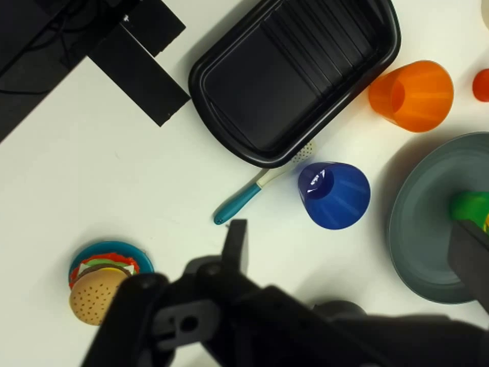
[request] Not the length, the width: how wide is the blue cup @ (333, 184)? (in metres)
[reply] approximately 0.082 metres
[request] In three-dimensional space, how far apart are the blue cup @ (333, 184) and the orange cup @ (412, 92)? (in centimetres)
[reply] approximately 15.8 centimetres
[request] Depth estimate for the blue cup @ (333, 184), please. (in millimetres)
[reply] approximately 502 millimetres
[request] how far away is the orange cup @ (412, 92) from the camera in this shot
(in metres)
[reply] approximately 0.489 metres
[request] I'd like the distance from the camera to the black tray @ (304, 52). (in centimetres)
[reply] approximately 45.9 centimetres
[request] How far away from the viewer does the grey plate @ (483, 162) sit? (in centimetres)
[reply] approximately 54.5 centimetres
